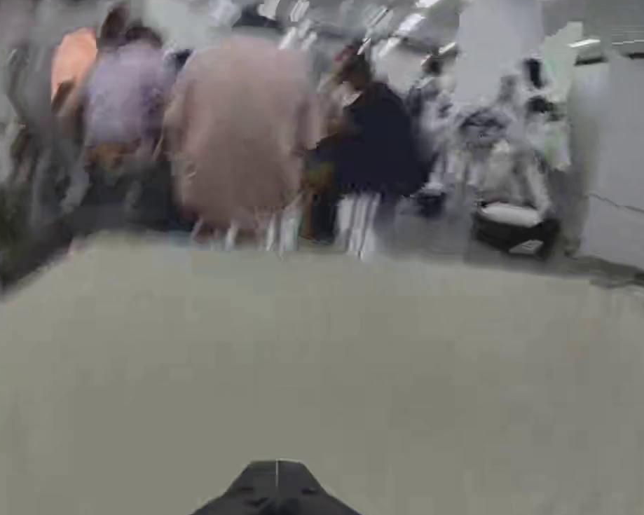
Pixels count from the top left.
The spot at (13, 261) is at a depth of 65.6 inches.
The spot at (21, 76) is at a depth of 41.0 inches.
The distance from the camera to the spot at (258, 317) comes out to 26.7 inches.
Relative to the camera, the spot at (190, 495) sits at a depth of 12.7 inches.
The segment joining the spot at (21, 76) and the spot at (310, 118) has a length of 41.7 inches.
